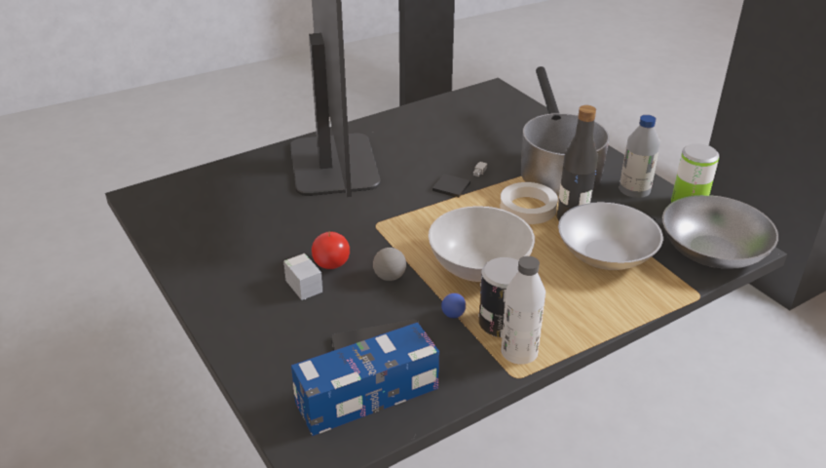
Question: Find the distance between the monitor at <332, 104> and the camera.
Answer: 5.0 ft

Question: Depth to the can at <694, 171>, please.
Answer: 5.0 ft

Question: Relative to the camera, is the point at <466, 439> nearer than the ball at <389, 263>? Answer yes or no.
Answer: no

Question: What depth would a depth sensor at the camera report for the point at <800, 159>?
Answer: 8.2 ft

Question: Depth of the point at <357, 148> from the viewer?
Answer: 5.8 ft

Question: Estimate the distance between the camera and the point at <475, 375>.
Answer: 4.1 ft

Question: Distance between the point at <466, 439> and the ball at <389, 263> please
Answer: 3.4 ft

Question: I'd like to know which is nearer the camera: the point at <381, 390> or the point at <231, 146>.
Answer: the point at <381, 390>

